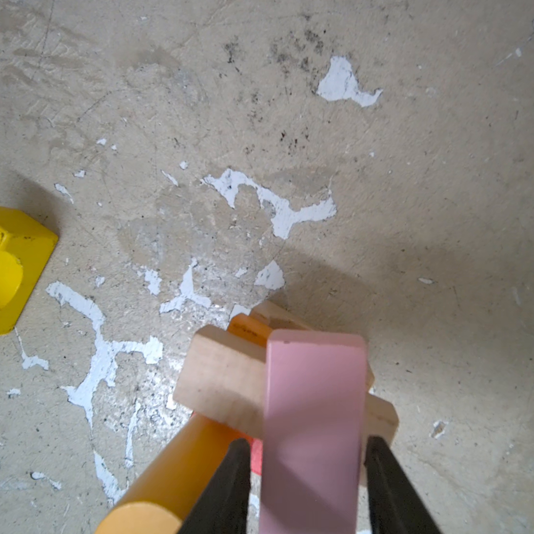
1. Direction check: does moving the pale pink block at pixel 317,363 to the orange cylinder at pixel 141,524 mean going left or right in the image?
left
2. Relative to the photo, should the pale pink block at pixel 317,363 be pushed down or up so it arrives at the orange cylinder?
down
